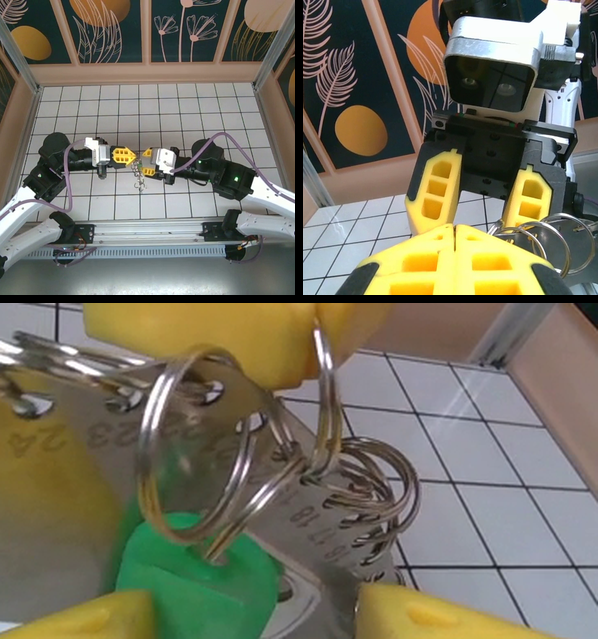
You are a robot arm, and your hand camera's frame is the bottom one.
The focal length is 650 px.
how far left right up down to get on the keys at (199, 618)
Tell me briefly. Go 0.8 cm left and 0.3 cm up.
